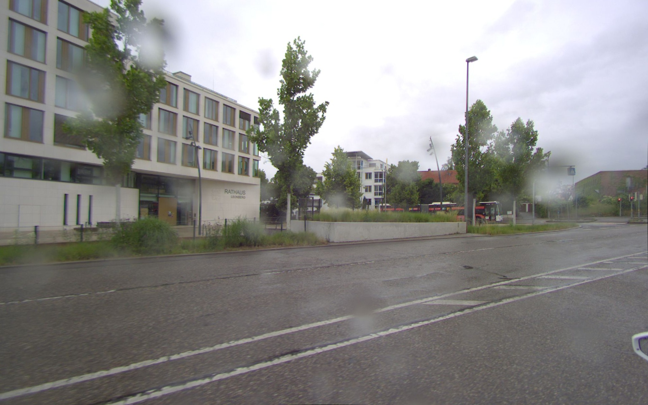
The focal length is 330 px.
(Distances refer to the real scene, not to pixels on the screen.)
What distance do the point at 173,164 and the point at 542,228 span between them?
123ft

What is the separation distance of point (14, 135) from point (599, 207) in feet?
250

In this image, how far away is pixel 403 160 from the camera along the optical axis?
2522 inches

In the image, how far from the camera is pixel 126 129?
31.8 ft

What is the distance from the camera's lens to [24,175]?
91.2 ft

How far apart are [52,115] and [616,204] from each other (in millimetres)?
76268

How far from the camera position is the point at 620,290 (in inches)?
236

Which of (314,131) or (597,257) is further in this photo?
(314,131)

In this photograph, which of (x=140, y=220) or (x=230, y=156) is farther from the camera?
(x=230, y=156)

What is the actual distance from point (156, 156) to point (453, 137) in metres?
32.0

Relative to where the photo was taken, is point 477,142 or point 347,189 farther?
point 347,189

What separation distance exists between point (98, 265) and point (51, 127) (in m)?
27.5

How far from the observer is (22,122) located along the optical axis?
89.6 feet

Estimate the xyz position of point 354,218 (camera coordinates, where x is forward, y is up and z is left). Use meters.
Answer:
(14.16, -0.57, -1.20)

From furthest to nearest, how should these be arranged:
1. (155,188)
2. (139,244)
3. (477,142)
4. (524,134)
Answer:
(155,188) > (524,134) > (477,142) > (139,244)

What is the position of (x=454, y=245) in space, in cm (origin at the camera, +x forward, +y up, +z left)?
(1211, -144, -466)

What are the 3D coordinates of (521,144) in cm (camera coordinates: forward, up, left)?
(2382, 414, -1399)

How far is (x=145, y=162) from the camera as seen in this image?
36407 mm

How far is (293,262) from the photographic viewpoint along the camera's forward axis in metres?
8.47

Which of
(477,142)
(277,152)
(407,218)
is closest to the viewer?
(277,152)

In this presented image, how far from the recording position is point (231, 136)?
4832 centimetres

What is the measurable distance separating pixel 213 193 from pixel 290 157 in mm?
37906

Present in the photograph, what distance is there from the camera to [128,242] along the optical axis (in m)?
9.49
